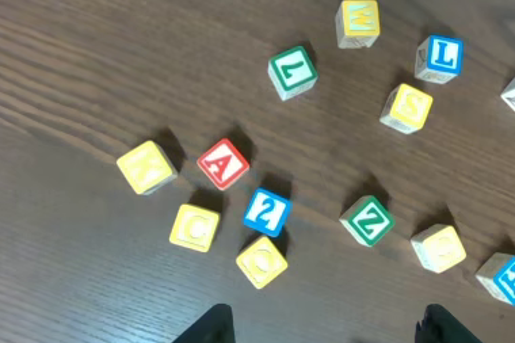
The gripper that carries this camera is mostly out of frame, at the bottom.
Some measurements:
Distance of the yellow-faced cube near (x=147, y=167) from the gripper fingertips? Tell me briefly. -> roughly 26.8 centimeters
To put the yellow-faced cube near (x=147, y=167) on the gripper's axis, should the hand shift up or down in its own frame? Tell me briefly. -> Move the gripper down.
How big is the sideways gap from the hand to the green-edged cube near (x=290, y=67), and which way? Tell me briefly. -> Should be 2.5 centimeters left.
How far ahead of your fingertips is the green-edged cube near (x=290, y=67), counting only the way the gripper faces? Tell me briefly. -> 28.1 centimeters or so.
